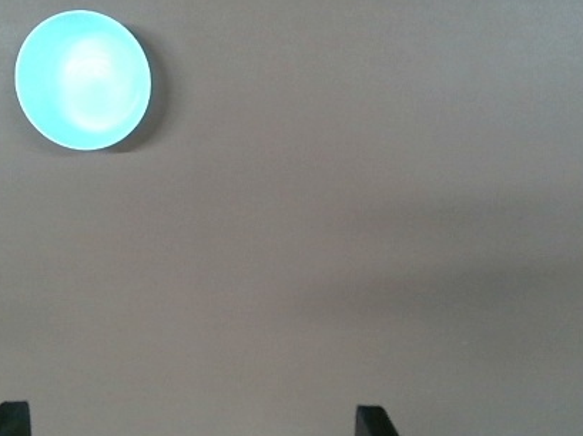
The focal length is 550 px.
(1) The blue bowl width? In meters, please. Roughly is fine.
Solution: 0.12
